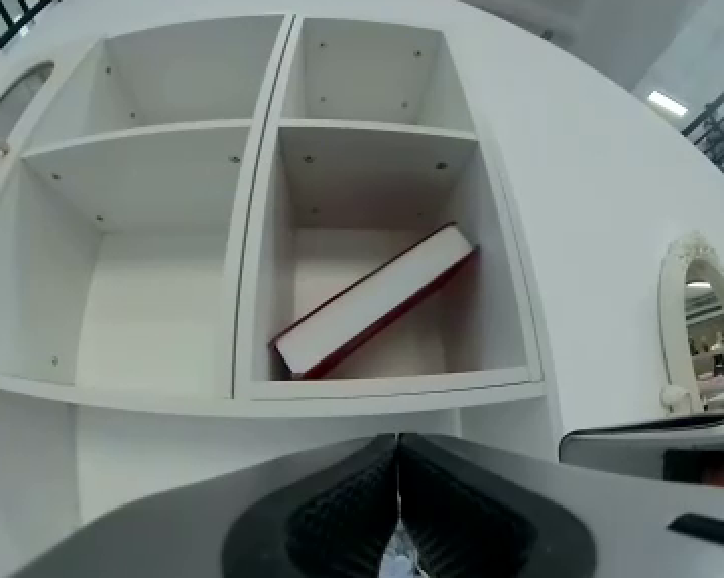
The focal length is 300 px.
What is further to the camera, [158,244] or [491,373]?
[158,244]

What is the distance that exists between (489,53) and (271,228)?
1.098m

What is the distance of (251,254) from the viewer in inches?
11.07

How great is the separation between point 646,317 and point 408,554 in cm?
74.9

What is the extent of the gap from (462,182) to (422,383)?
0.300m

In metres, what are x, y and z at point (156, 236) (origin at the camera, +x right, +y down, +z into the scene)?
(-0.397, -0.100, 0.530)

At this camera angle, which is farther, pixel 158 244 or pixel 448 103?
pixel 158 244

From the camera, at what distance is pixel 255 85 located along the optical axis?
0.571 meters

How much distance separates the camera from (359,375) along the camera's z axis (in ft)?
1.546

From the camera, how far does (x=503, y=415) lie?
334 mm

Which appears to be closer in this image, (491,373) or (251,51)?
(491,373)

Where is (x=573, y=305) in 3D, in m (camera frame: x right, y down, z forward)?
(0.446, 0.034, 0.556)

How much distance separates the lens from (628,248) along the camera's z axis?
2.066 ft

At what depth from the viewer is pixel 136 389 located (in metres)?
0.443

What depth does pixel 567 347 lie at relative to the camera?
1.713 ft

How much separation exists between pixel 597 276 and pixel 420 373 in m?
0.492

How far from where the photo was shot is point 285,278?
425 millimetres

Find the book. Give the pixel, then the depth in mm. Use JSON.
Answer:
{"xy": [374, 299], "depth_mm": 332}
